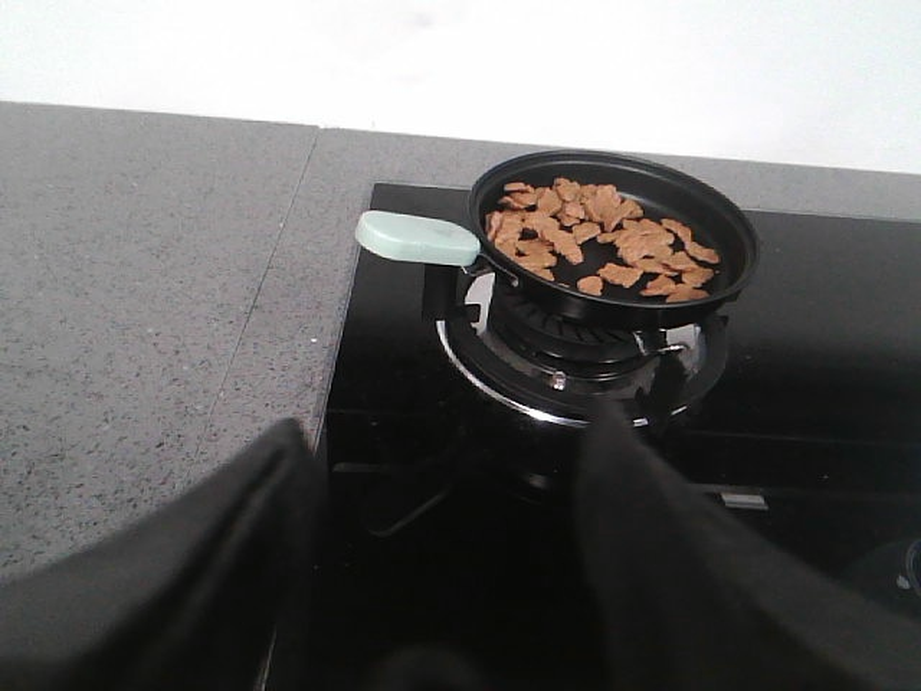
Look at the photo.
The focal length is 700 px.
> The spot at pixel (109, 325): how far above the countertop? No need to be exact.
It's 0 inches up.
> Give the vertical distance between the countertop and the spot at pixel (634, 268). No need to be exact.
It's 3 inches up.
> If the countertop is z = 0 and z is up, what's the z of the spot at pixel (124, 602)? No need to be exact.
It's 9 inches up.
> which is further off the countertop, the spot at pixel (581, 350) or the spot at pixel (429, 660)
The spot at pixel (581, 350) is higher.
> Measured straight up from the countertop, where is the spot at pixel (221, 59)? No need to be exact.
It's 2 inches up.
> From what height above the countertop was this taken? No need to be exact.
It's 12 inches up.
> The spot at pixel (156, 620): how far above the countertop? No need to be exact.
It's 9 inches up.
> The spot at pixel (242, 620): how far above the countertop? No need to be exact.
Its height is 8 inches.
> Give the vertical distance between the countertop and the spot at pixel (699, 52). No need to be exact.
It's 4 inches up.
